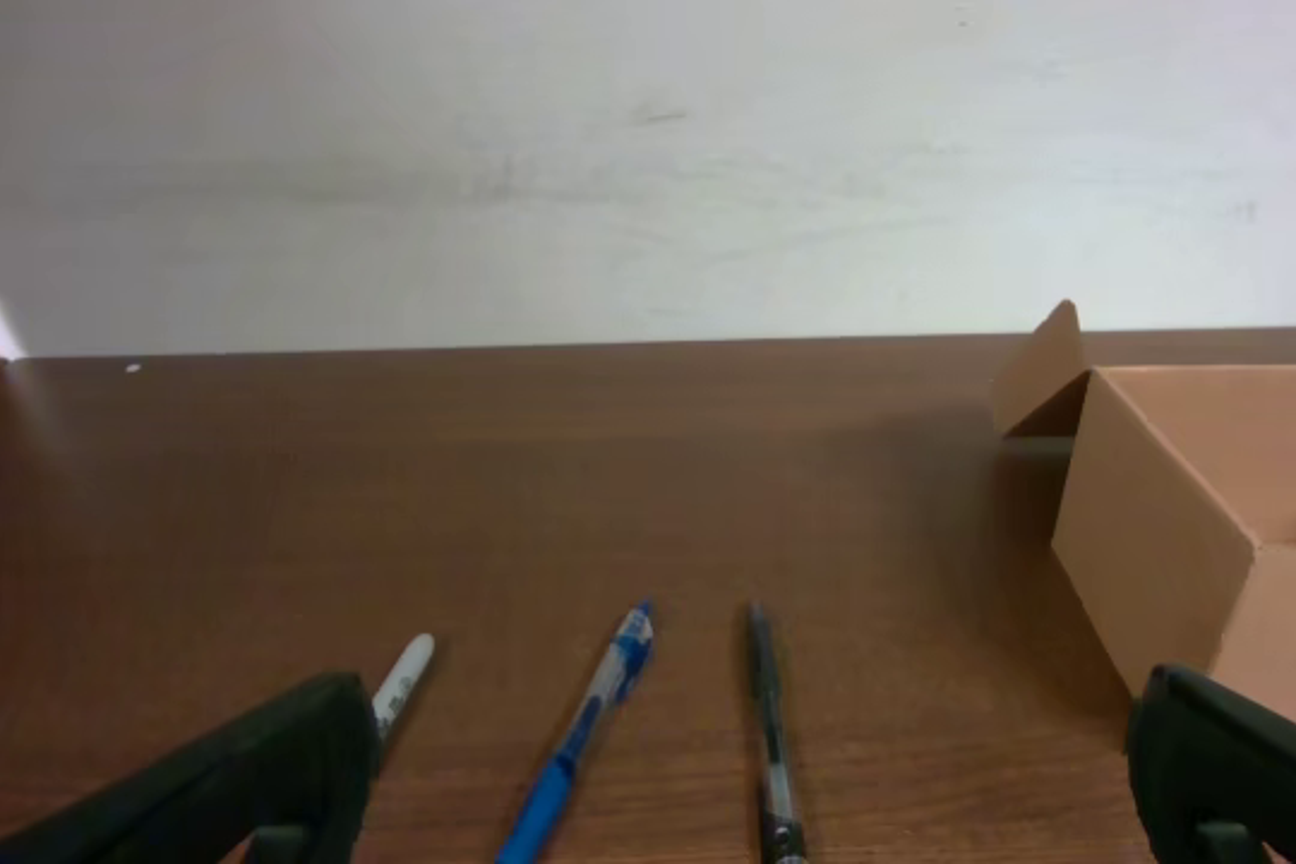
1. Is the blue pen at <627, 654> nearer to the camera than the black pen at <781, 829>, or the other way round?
The black pen
